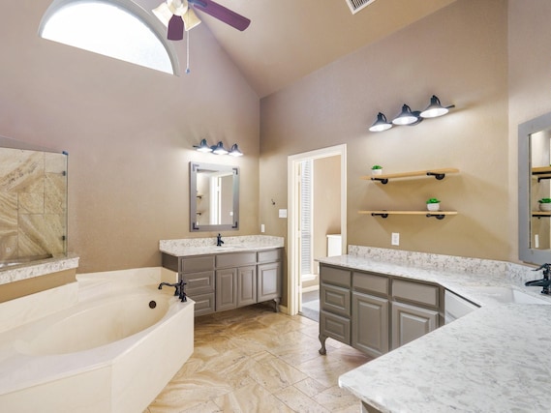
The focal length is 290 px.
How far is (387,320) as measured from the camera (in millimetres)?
2443

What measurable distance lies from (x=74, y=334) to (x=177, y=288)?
0.92 metres

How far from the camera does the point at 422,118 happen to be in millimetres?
2791

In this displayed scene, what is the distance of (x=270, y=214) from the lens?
174 inches

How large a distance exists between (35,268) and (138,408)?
1.44 meters

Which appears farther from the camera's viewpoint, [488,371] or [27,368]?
[27,368]

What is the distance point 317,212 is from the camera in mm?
5331

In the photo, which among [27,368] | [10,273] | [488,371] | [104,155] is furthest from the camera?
[104,155]

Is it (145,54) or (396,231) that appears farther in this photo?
(145,54)

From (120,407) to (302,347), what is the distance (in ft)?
6.11

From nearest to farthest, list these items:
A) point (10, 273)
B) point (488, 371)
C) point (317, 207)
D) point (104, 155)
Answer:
1. point (488, 371)
2. point (10, 273)
3. point (104, 155)
4. point (317, 207)

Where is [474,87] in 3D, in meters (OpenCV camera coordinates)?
(1.65, -0.99, 2.49)

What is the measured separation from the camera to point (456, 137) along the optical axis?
2590mm

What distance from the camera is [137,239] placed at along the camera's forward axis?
3.47 meters

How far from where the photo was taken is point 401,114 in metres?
2.70

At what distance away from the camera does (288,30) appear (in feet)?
11.5

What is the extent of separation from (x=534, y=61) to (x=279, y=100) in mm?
2935

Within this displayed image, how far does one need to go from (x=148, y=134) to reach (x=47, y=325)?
229 centimetres

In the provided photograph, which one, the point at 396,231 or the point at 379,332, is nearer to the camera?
the point at 379,332

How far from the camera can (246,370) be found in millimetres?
2610

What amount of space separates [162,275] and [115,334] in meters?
0.89

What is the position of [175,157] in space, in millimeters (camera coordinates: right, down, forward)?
(-1330, -656, 3793)

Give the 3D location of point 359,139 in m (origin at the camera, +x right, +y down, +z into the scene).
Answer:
(0.95, -0.76, 3.34)
